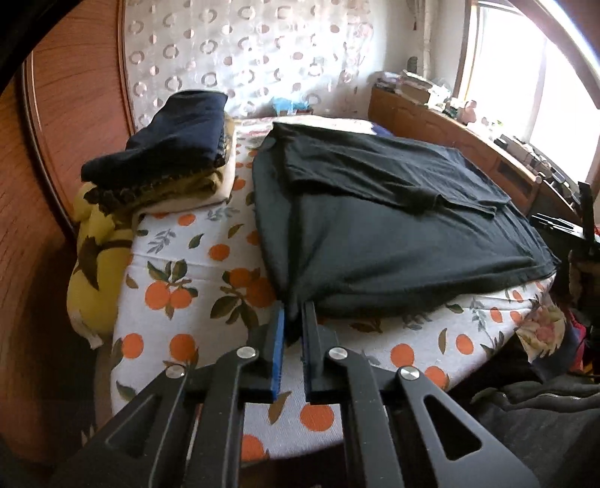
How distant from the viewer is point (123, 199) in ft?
0.649

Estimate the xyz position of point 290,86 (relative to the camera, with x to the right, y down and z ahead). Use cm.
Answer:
(-3.1, -145.6, 166.1)

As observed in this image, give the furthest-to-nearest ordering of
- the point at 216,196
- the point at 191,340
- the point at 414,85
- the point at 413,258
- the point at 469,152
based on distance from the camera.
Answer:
1. the point at 414,85
2. the point at 469,152
3. the point at 216,196
4. the point at 413,258
5. the point at 191,340

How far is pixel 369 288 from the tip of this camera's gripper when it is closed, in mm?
64

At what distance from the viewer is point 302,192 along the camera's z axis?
9.68 inches

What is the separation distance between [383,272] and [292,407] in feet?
0.396

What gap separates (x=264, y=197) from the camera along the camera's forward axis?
24.2cm

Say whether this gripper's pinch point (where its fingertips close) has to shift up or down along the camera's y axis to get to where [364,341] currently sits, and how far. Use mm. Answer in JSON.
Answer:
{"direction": "down", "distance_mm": 28}

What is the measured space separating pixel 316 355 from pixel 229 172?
242 millimetres

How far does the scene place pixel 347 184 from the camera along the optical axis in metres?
0.271

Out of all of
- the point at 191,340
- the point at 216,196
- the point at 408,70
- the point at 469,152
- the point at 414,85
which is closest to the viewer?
the point at 191,340

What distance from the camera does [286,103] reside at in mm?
1683

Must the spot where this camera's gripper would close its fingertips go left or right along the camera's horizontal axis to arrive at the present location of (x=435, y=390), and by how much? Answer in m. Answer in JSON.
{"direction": "right", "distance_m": 0.044}

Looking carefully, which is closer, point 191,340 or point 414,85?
point 191,340

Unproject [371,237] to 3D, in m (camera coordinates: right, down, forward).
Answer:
(0.071, -0.015, 0.203)

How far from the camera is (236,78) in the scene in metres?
1.482

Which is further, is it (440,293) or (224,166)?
(224,166)

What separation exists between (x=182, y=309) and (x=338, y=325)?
0.118 metres

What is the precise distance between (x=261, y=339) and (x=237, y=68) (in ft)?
6.837

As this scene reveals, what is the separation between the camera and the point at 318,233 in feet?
0.639

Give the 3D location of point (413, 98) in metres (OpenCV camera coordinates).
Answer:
(0.981, -1.269, 1.402)

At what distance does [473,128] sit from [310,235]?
1.714 metres

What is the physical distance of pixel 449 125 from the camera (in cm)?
117.9

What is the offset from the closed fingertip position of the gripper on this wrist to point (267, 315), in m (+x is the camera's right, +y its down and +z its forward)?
(-0.019, 0.010, 0.032)

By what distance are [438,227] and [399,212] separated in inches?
2.14

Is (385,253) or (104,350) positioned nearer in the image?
(385,253)

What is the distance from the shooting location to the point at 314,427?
0.361 ft
